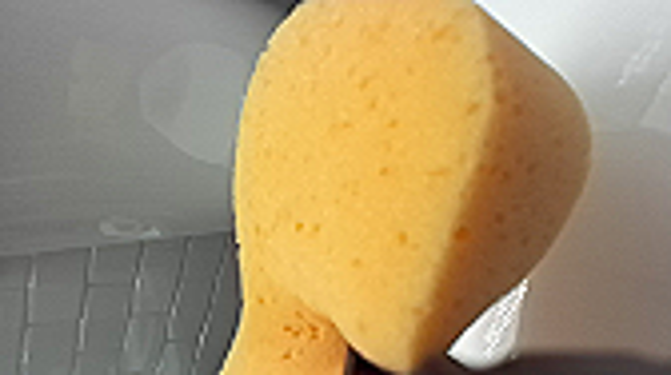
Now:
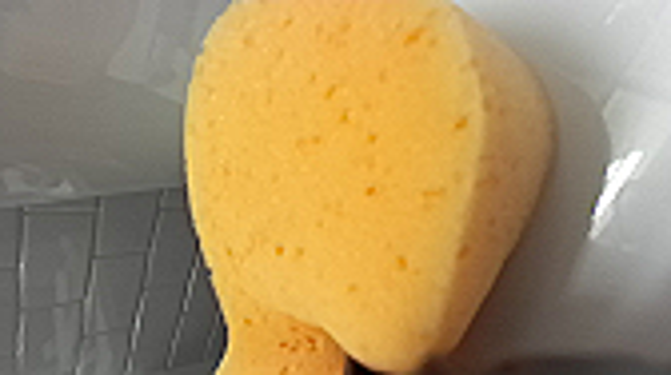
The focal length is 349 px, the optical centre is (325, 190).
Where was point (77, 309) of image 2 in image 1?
[165, 319]
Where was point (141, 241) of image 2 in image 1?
[212, 269]
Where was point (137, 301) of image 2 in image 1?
[206, 314]
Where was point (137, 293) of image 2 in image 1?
[206, 308]
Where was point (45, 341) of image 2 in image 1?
[142, 341]
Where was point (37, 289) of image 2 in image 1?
[143, 300]
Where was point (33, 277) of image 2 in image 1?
[142, 291]
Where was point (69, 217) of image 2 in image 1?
[169, 249]
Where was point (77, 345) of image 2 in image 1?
[161, 347]
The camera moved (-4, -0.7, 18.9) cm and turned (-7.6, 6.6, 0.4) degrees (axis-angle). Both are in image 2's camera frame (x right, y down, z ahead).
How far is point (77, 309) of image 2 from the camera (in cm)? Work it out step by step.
Same point in image 1: (165, 319)
Lens distortion: small
Without the rotation = (165, 319) rotated by (7.6, -6.6, -0.4) degrees = (122, 276)
Parallax in x = 122 - 77 = 45 px
Pixels from centre = 122 - 325 = -203 px
Depth = (focal length · move right - pixels from centre · move ahead) / parallax = (349 · (-4) - (-203) · 18.9) / 45 = (-1396 - (-3836.7)) / 45 = 2440.7 / 45 = 54.2 cm
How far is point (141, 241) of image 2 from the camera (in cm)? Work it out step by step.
Same point in image 1: (212, 269)
Lens distortion: small
Without the rotation = (212, 269) rotated by (7.6, -6.6, -0.4) degrees = (169, 225)
Parallax in x = 169 - 141 = 28 px
Pixels from centre = 169 - 325 = -156 px
Depth = (focal length · move right - pixels from centre · move ahead) / parallax = (349 · (-4) - (-156) · 18.9) / 28 = (-1396 - (-2948.4)) / 28 = 1552.4 / 28 = 55.4 cm
